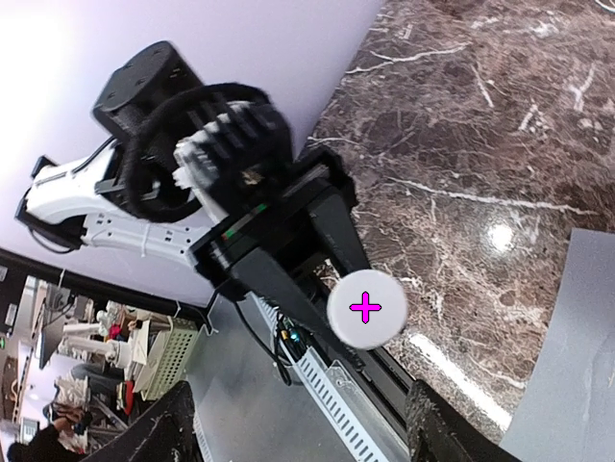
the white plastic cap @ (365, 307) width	2.3 centimeters
